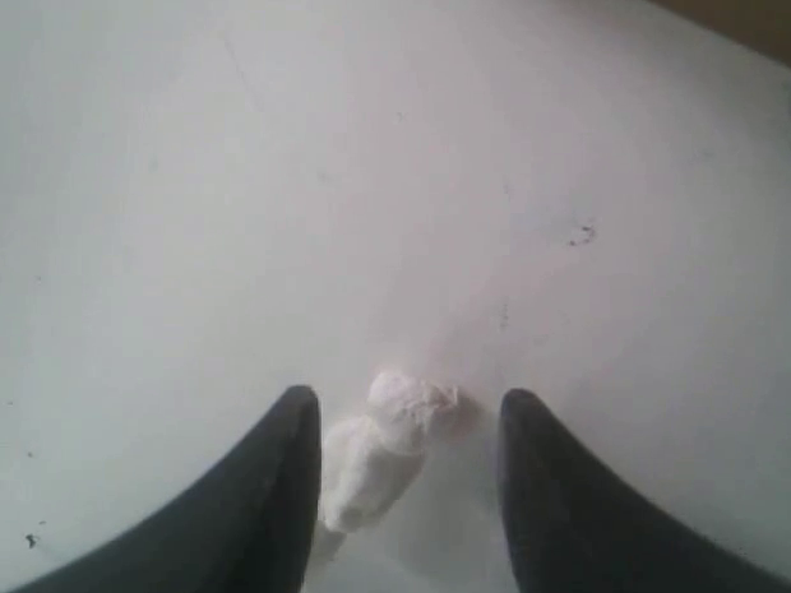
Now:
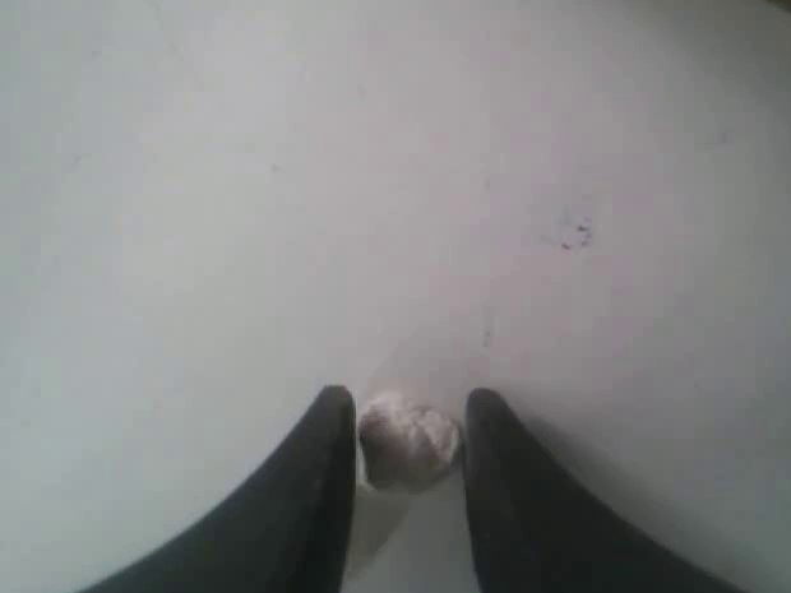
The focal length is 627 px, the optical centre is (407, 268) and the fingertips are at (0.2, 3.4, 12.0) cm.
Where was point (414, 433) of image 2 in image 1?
[426, 405]
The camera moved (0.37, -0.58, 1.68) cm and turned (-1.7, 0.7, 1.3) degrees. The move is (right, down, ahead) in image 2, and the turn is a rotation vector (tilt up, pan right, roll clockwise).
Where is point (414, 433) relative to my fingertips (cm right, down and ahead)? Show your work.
Match in image 1: (426, 405)
Lens distortion: small
Corrected for the turn = (426, 405) rotated by (1.7, -0.7, -1.3) degrees = (421, 385)
Shift in y = 385 − 433 = -48 px
Pixels from centre = 385 − 268 = 117 px
Depth = (focal length × move down − pixels from centre × move ahead) / shift = (627 × (-0.58) − 117 × 1.68) / (-48) = (-363.66 − 196.56) / (-48) = -560.22 / (-48) = 11.7 cm
Right of the camera = (x − centre x) × depth / focal length = (414 − 407) × 11.7 / 627 = 0.1 cm
Down from the camera = (y − centre y) × depth / focal length = (433 − 268) × 11.7 / 627 = 3.1 cm
Offset = (right, down, depth) − fingertips = (0.1, 3.1, 11.7) − (0.2, 3.4, 12.0) = (-0.1, -0.3, -0.3) cm
If I closed now, would that point be between the fingertips? yes
